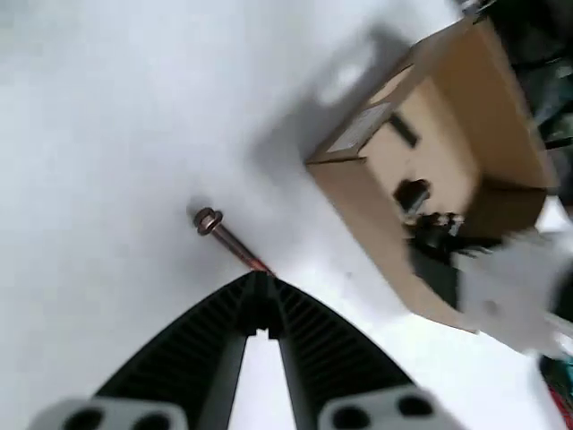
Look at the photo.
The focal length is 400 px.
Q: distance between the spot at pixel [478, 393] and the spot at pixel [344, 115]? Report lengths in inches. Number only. 13.9
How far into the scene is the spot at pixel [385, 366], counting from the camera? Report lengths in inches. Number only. 3.4
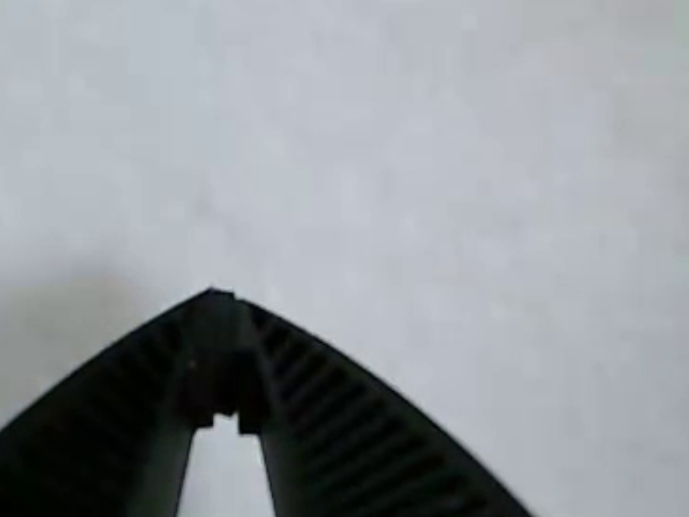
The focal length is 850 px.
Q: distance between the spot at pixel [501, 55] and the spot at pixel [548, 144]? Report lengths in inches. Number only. 0.7
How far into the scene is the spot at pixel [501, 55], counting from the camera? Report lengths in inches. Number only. 6.2
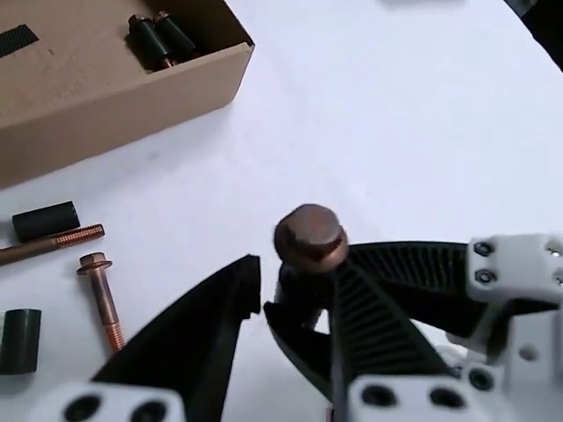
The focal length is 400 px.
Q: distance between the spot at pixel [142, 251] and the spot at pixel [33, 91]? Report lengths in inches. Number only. 5.5
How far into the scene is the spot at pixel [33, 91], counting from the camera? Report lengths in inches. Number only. 11.1
